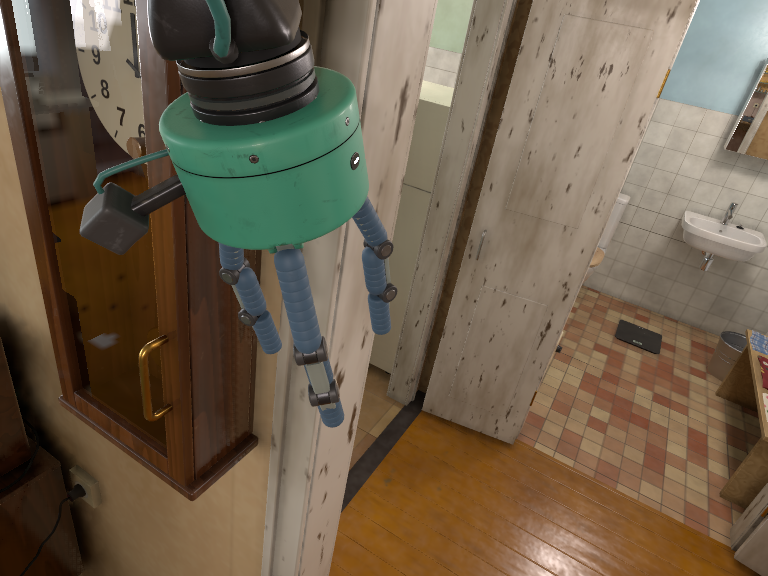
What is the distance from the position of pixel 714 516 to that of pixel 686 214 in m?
2.07

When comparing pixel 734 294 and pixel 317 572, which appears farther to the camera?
pixel 734 294

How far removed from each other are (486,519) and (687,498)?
41.08 inches

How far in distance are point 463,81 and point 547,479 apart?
1.78 meters

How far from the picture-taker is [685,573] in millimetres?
2042

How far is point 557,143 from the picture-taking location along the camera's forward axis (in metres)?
1.83

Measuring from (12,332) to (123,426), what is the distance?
64.6 cm

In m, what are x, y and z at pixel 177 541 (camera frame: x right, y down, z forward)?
(-0.465, 0.571, 1.139)

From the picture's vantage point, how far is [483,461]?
2.38 m

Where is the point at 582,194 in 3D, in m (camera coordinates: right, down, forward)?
(0.736, -0.347, 1.877)

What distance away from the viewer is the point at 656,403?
2.98m

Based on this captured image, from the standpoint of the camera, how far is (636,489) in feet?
7.82

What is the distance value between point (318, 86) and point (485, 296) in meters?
2.00

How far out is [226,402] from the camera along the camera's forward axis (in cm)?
72.5

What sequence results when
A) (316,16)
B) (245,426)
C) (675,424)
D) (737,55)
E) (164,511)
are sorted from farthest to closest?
1. (737,55)
2. (675,424)
3. (164,511)
4. (245,426)
5. (316,16)

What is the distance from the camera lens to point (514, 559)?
6.470 feet

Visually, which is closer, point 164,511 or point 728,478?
point 164,511

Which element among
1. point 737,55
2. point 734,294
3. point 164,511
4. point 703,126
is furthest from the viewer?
point 734,294

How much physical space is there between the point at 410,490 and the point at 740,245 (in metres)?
2.65

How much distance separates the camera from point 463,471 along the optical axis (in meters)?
2.31

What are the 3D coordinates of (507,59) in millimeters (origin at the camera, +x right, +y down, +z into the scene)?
(469, -867, 1920)

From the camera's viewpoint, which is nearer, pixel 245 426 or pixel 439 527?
pixel 245 426

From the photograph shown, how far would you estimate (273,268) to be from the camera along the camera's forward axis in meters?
0.67
